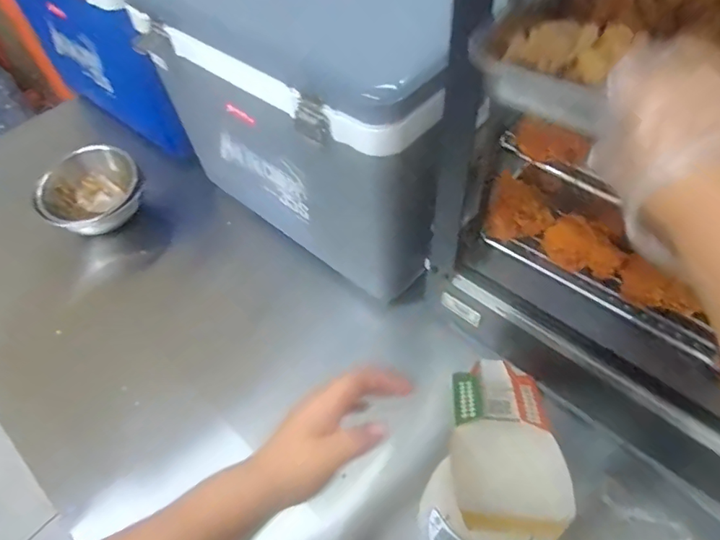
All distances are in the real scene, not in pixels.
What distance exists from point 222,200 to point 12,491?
144.9 centimetres

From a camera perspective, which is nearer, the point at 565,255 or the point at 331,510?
the point at 565,255

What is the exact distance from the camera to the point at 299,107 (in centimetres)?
55.1

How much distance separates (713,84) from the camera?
0.252 meters

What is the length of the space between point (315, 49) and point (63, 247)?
2.601 feet

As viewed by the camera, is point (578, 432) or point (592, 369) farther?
point (578, 432)

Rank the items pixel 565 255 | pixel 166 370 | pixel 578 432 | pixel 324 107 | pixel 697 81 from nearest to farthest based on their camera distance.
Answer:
pixel 697 81 → pixel 324 107 → pixel 565 255 → pixel 578 432 → pixel 166 370

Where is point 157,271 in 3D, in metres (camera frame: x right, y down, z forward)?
(-0.501, 0.002, 1.215)

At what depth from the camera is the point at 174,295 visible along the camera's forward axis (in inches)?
49.33

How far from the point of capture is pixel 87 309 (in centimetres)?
123.6

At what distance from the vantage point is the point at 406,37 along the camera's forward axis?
3.001ft

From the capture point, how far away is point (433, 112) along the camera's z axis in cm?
51.1

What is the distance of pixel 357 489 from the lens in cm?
97.5

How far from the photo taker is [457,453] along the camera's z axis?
0.558m

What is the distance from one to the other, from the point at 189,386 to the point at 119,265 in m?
0.408

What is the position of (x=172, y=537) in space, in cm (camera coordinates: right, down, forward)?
(-13.2, 18.8, 34.7)

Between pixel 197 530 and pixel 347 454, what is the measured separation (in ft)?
0.397

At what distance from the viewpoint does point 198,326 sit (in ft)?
4.211

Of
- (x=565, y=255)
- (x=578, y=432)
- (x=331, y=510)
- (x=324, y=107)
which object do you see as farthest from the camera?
(x=331, y=510)

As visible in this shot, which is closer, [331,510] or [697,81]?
[697,81]

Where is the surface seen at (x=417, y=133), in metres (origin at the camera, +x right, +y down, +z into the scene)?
(0.059, -0.143, 0.520)

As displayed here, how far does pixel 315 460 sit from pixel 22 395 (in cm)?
124.1

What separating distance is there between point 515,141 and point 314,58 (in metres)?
0.511
